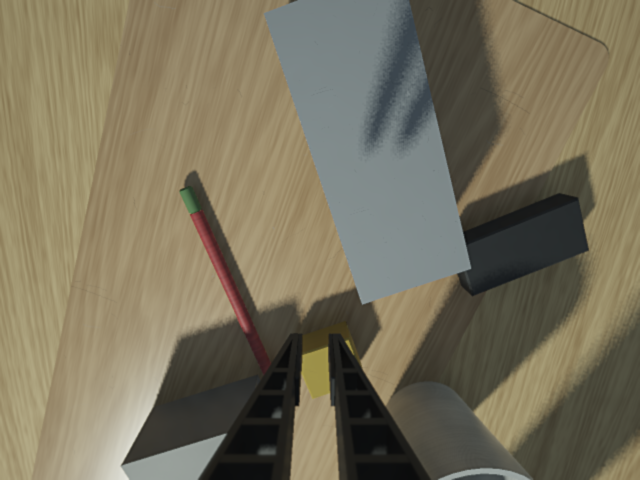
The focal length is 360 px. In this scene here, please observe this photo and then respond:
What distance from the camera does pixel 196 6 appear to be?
176 millimetres

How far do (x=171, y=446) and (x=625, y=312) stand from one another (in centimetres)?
29.0

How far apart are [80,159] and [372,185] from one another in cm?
15.7

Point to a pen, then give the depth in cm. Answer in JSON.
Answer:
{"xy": [225, 276], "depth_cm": 20.8}

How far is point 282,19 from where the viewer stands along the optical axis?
0.137 m

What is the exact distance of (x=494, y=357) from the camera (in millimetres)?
241

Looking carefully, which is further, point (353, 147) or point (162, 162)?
point (162, 162)

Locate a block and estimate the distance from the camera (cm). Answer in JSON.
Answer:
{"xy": [319, 357], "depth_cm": 21.0}

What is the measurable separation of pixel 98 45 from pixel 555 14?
23.0 centimetres

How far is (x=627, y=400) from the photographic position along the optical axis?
25.7 cm

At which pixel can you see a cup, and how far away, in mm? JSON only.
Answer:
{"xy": [450, 436], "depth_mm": 189}

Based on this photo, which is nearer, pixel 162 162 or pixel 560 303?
pixel 162 162

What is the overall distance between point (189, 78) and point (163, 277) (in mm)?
112

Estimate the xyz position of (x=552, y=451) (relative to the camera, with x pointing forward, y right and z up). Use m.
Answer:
(0.267, 0.171, -0.156)

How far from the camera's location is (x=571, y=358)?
0.802 feet

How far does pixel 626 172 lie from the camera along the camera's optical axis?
210 mm

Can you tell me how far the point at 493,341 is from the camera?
238 millimetres

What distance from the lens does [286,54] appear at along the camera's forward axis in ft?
0.459

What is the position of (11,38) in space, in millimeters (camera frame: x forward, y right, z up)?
(177, -151, 98)

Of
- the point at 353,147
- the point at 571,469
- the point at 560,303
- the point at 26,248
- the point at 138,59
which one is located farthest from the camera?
the point at 571,469
